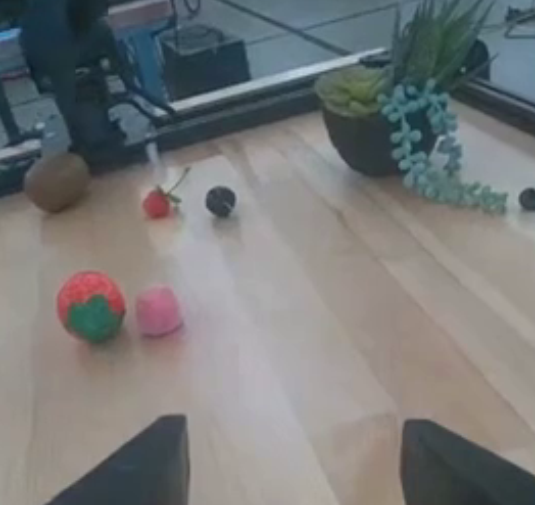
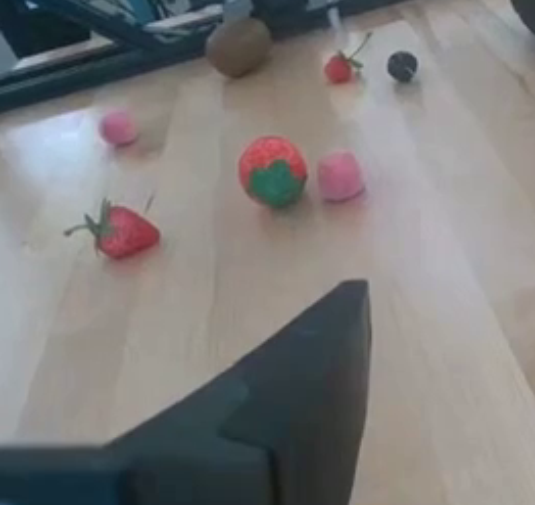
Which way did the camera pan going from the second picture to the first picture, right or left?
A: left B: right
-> B: right
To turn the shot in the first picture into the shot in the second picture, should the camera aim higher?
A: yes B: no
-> B: no
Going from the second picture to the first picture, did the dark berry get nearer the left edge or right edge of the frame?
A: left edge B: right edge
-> A: left edge
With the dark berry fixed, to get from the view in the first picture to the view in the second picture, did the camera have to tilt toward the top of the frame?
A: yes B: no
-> B: no
